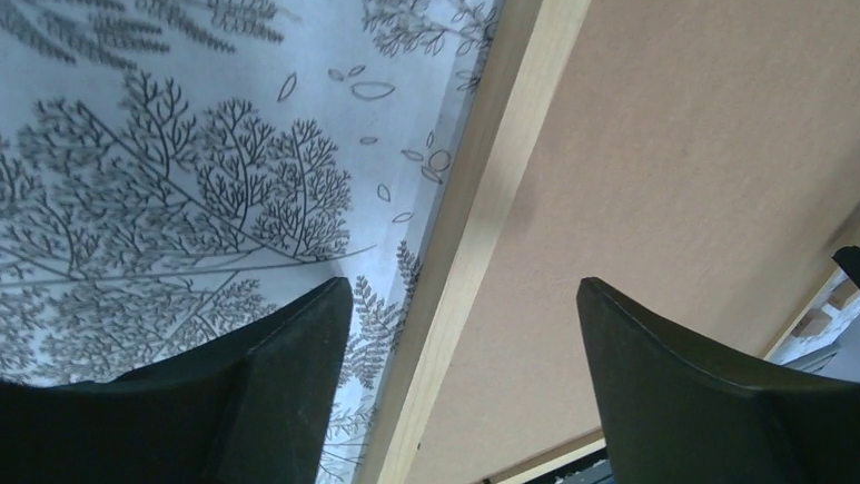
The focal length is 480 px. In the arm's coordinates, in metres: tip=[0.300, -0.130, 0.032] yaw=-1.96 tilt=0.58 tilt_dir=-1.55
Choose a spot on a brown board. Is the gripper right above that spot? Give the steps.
Brown board: pixel (744, 108)
Where the gripper would land: (452, 263)
Error right in the picture ≈ 0.144 m
Error up in the picture ≈ 0.021 m
Picture right, in the arm's axes = (cos(yaw), sin(yaw)) = (cos(-1.96), sin(-1.96)) = (-0.379, -0.925)
Picture up, in the arm's axes = (-sin(yaw), cos(yaw)) = (0.925, -0.379)
Move = error right · picture right + error up · picture up = 0.144 · (-0.379, -0.925) + 0.021 · (0.925, -0.379) = (-0.035, -0.141) m
Target = tip + move = (0.300, -0.130) + (-0.035, -0.141) = (0.265, -0.271) m
Length of the move = √((-0.035)² + (-0.141)²) = 0.145 m
Lined up (within 0.02 m)? 0.145 ≥ 0.02, so no
